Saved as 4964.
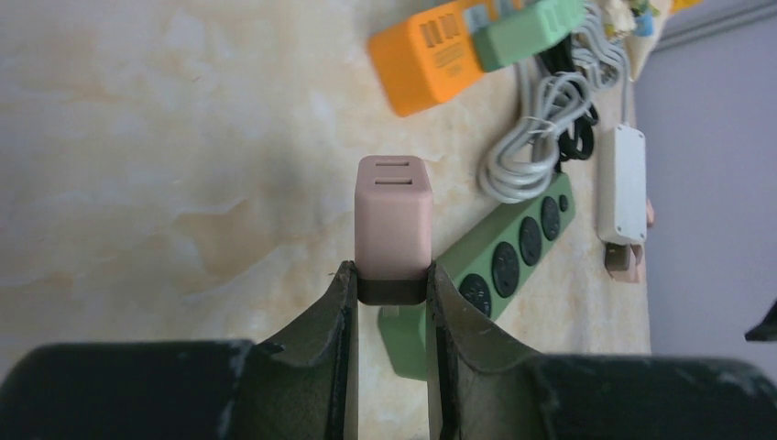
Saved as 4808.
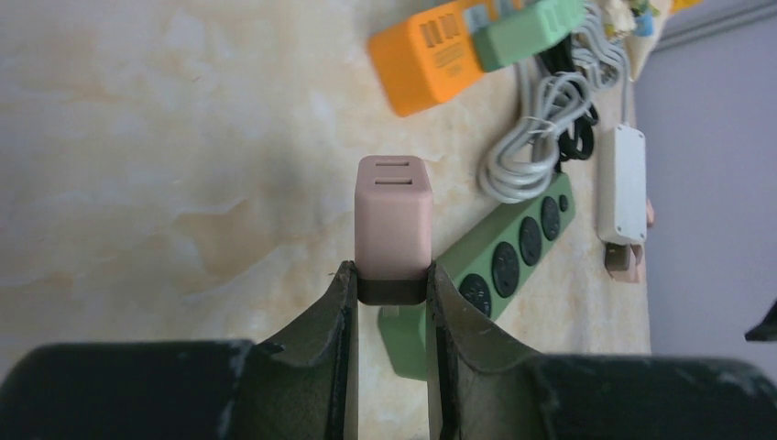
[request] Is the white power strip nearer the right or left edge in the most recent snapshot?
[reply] right
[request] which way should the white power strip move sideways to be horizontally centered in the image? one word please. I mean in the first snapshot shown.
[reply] left
